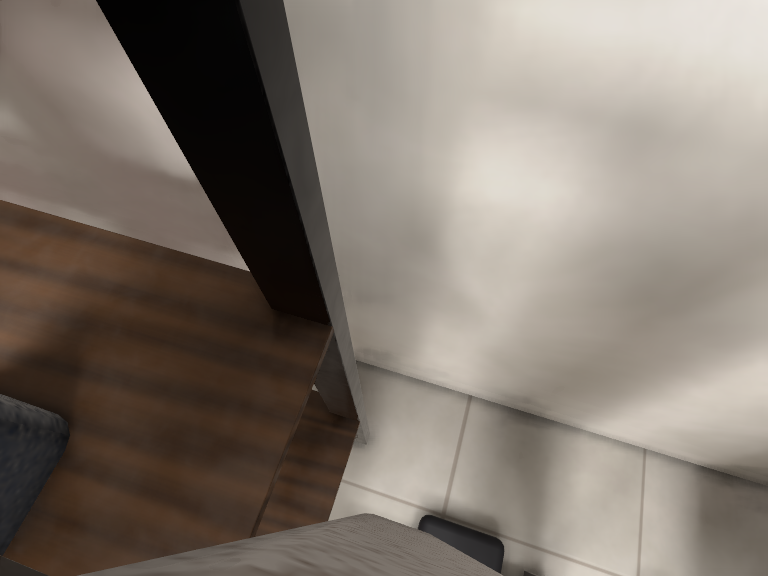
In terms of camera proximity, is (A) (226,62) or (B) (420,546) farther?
(B) (420,546)

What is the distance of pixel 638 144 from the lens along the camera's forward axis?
0.504 meters

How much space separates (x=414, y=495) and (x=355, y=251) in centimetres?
92.7

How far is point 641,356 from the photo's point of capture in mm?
944

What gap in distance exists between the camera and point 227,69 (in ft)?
0.743

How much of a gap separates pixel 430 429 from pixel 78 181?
124.3cm

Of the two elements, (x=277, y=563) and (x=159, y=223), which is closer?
(x=277, y=563)

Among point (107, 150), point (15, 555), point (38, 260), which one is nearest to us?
point (15, 555)

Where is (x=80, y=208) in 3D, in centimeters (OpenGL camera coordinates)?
(-79.8, 20.9, -117.8)

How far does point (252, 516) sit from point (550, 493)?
1.288 meters

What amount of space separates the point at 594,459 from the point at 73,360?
5.008 feet

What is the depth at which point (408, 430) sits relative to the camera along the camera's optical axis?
1.540 metres

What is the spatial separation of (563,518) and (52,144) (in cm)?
169.3

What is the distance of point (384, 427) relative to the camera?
60.80 inches

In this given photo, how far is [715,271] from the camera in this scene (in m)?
0.647

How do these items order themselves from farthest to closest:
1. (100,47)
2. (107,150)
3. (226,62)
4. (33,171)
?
(33,171) → (107,150) → (100,47) → (226,62)

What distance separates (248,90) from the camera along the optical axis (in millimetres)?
235

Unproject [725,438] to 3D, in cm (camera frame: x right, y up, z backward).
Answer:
(92.0, -40.5, -120.6)

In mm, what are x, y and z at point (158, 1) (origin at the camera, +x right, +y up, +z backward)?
(-102, 130, -203)

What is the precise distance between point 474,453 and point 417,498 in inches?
9.42

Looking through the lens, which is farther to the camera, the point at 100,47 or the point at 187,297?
the point at 100,47

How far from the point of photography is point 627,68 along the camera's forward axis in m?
0.435

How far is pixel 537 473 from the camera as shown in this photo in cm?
147.8
